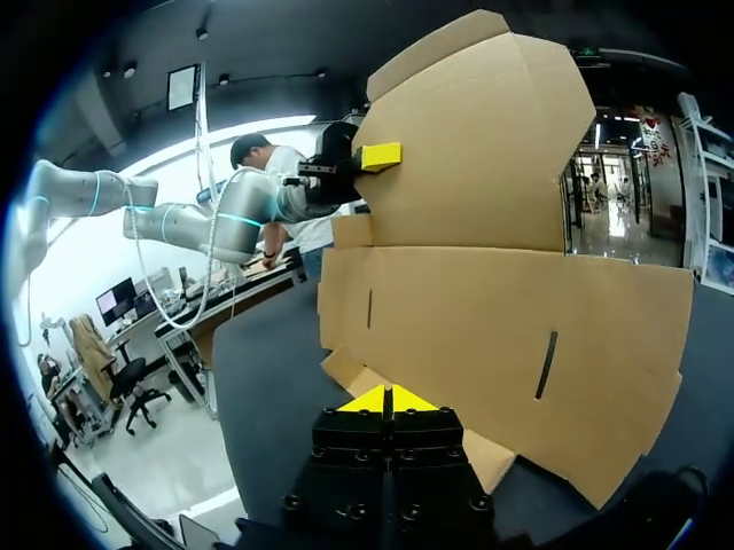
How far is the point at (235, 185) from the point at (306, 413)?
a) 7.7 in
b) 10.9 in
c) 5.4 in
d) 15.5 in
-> d
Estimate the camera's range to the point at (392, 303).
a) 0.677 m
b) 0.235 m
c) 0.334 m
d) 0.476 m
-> b
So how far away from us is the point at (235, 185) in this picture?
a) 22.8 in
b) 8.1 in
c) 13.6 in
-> c
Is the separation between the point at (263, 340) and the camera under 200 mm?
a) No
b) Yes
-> a
